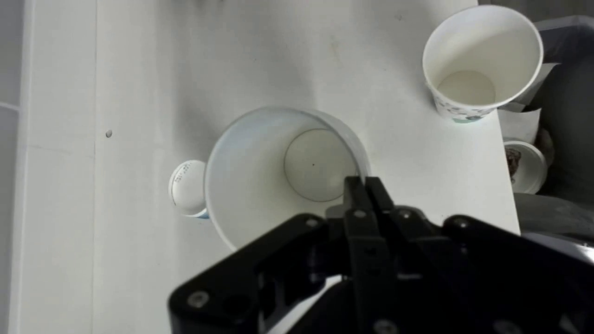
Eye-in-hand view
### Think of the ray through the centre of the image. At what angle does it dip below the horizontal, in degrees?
69°

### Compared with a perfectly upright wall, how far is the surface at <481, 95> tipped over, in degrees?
88°

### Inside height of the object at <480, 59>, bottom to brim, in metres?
0.108 metres

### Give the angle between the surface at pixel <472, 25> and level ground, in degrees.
84°

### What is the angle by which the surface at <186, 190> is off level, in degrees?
4°

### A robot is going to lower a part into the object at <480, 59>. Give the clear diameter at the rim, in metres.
0.080 metres

